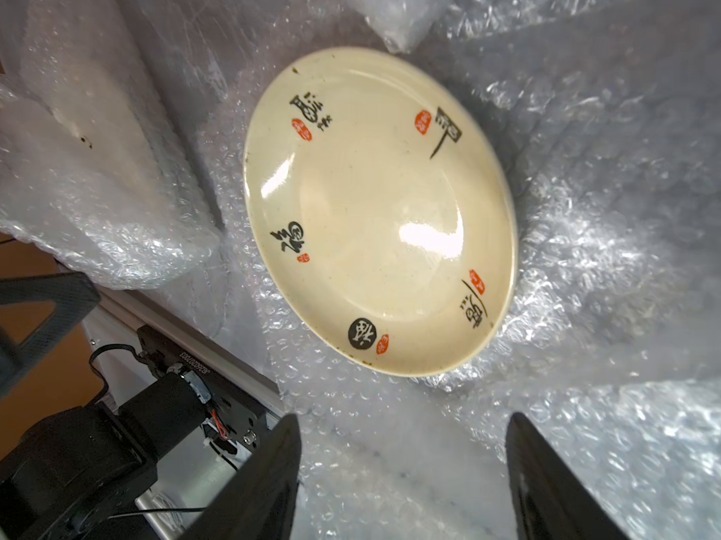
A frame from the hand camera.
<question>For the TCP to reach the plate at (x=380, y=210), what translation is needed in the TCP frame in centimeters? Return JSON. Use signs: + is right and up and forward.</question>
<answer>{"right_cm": -1.4, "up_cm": 2.1, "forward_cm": 10.2}</answer>
